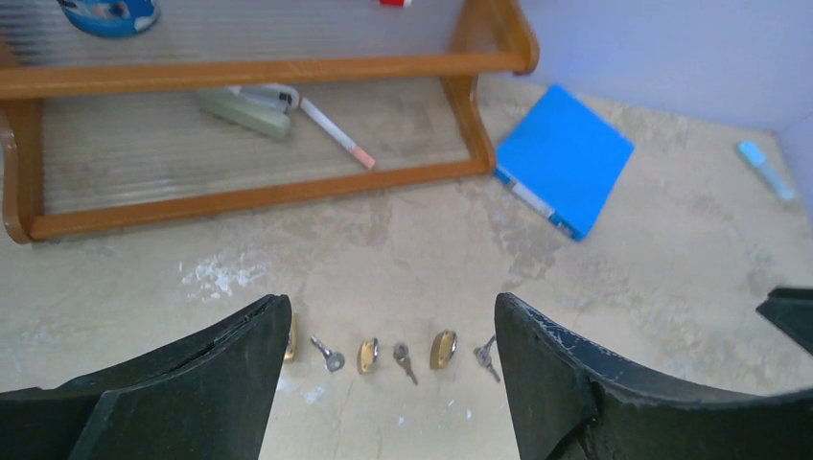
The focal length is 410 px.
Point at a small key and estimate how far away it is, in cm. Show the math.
Position in the image: (334, 358)
Endpoints: (310, 337), (341, 367)
Size in pixels = sqrt((341 - 310)^2 + (367 - 337)^2) = 43 px
True size: about 4.3 cm
Distance from the camera = focal length * true size / size in pixels = 410 * 4.3 / 43 = 41.0 cm
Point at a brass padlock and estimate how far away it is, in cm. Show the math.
Position in the image: (444, 345)
Endpoints: (439, 368), (447, 330)
Size in pixels = sqrt((447 - 439)^2 + (368 - 330)^2) = 39 px
True size: about 4.1 cm
Distance from the camera = focal length * true size / size in pixels = 410 * 4.1 / 39 = 43.1 cm
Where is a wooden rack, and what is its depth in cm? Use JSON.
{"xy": [486, 43], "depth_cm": 45.5}
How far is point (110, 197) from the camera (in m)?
0.414
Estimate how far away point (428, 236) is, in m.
0.489
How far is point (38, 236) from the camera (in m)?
0.367
